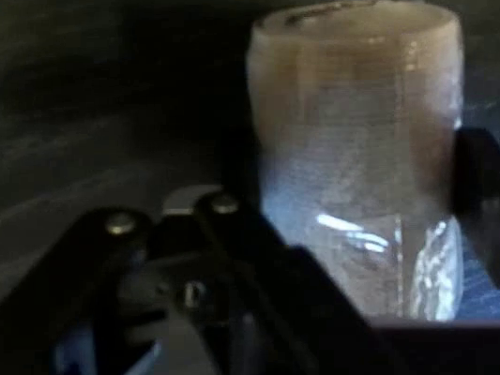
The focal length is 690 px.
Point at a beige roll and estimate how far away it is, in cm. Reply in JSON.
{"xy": [356, 61], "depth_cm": 14.7}
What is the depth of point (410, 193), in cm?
15.4
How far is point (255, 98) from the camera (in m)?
0.164
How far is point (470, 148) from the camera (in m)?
0.157
